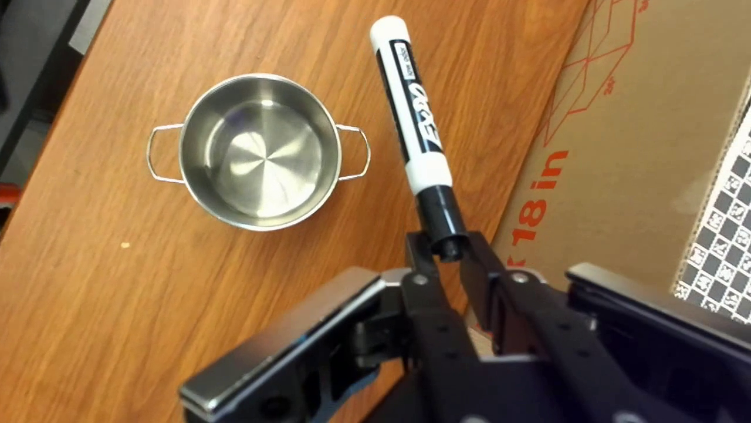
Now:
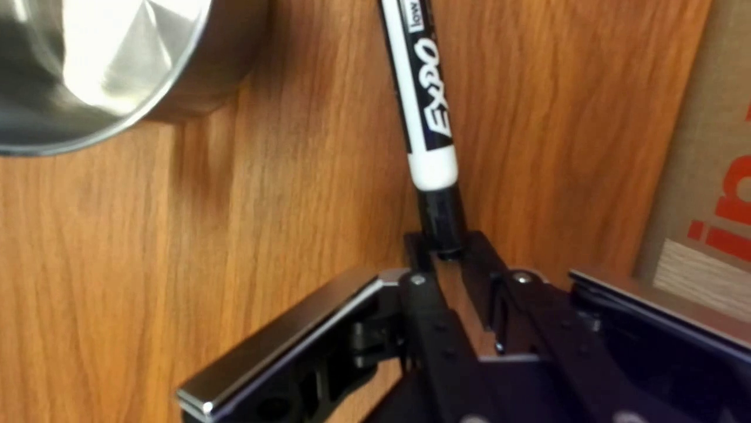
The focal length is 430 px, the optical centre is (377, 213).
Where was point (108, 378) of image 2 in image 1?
[162, 347]
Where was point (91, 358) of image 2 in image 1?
[158, 332]
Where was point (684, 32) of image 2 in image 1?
[486, 238]
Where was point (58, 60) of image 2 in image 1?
[214, 176]
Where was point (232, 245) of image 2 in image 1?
[265, 285]
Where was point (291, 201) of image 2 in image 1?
[302, 269]
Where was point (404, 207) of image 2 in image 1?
hidden
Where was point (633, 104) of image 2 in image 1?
hidden
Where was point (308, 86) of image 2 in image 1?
[327, 218]
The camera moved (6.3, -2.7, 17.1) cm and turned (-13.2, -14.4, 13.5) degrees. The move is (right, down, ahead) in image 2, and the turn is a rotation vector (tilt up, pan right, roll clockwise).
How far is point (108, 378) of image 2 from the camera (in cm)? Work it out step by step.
Match in image 1: (162, 347)
Lens distortion: small
Without the rotation = (162, 347) rotated by (13.2, 14.4, -13.5) degrees = (312, 267)
Parallax in x = 312 − 108 = 204 px
Pixels from centre = 312 − 377 = -65 px
Depth = (focal length × move right − pixels from centre × move ahead) / parallax = (430 × 6.3 − (-65) × 17.1) / 204 = (2709 − (-1111.5)) / 204 = 3820.5 / 204 = 18.7 cm
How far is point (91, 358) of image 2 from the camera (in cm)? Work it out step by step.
Match in image 1: (158, 332)
Lens distortion: small
Without the rotation = (158, 332) rotated by (13.2, 14.4, -13.5) degrees = (305, 255)
Parallax in x = 305 − 91 = 214 px
Pixels from centre = 305 − 377 = -72 px
Depth = (focal length × move right − pixels from centre × move ahead) / parallax = (430 × 6.3 − (-72) × 17.1) / 214 = (2709 − (-1231.2)) / 214 = 3940.2 / 214 = 18.4 cm
